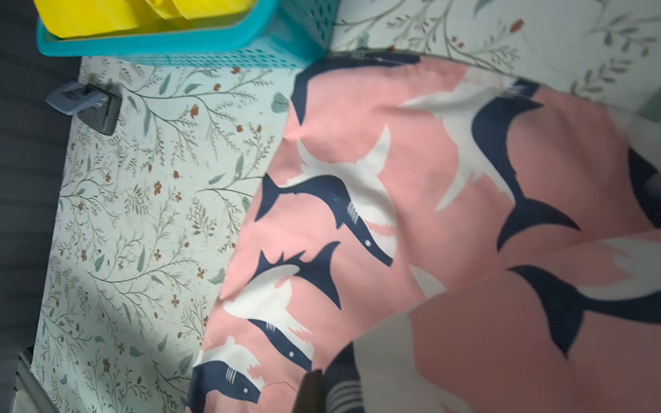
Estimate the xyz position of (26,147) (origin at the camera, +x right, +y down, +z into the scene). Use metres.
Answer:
(-0.512, -0.091, 0.497)

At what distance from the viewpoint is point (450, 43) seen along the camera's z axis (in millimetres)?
216

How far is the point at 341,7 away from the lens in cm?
26.2

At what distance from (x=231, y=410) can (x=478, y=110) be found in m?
0.32

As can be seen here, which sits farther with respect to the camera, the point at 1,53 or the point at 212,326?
the point at 1,53

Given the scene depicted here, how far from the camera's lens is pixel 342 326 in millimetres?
229

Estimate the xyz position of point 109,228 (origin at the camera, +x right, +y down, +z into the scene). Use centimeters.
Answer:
(-32.3, 3.0, 42.9)

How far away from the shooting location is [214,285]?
31.1 cm

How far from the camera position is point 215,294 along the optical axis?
1.018 feet

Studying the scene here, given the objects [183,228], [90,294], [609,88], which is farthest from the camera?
[90,294]

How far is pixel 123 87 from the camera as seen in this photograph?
17.16 inches

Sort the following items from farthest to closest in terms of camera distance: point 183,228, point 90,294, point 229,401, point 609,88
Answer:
point 90,294
point 183,228
point 229,401
point 609,88

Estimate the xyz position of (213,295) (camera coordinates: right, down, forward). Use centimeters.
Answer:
(-12.5, 8.9, 31.1)

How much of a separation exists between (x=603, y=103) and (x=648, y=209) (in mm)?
59

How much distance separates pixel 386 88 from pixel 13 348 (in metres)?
0.79

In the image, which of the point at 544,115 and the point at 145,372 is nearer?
the point at 544,115

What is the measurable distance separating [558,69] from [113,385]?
0.57 metres

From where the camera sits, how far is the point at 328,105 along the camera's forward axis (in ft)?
0.83

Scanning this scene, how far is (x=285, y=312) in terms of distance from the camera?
25.0 centimetres

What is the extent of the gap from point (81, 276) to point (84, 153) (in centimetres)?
18.7

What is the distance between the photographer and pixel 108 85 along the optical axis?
1.513 feet

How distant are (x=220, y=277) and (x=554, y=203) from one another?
29.0 centimetres

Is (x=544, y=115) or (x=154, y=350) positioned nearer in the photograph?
(x=544, y=115)
